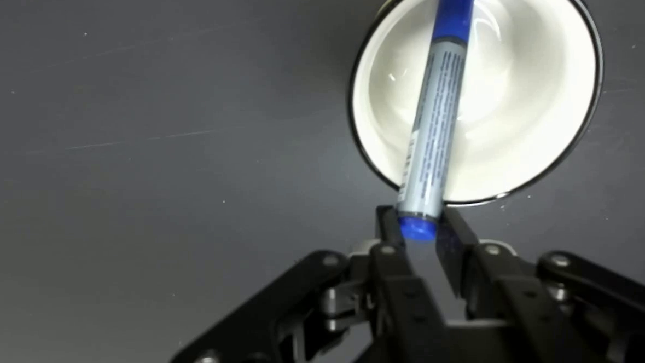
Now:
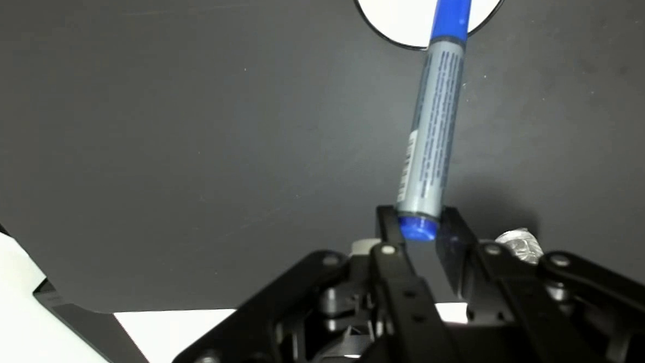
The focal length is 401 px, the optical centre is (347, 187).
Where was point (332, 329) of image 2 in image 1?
on the gripper
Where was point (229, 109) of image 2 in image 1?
[209, 247]
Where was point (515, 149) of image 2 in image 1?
hidden
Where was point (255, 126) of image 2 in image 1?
[242, 263]
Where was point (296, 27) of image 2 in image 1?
[286, 154]
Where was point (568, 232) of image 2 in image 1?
out of view
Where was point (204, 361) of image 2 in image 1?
on the gripper
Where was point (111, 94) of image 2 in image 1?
[64, 237]
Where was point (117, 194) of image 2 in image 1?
[80, 342]
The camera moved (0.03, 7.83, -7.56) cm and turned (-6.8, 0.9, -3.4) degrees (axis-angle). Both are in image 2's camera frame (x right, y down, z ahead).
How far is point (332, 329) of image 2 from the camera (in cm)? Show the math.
In image 1: it moves with the camera, so can't triangulate
Estimated depth ~ 12.0 cm
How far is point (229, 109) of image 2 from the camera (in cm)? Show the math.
In image 1: (209, 247)
Lens distortion: small
Corrected for the turn = (209, 247) rotated by (6.8, -0.9, 3.4) degrees = (201, 191)
Shift in y = 191 - 109 = 82 px
Pixels from centre = 191 - 187 = 4 px
Depth = (focal length * move down - pixels from centre * move ahead) / shift = (401 * 7.83 - 4 * (-7.56)) / 82 = (3139.83 - (-30.24)) / 82 = 3170.07 / 82 = 38.7 cm
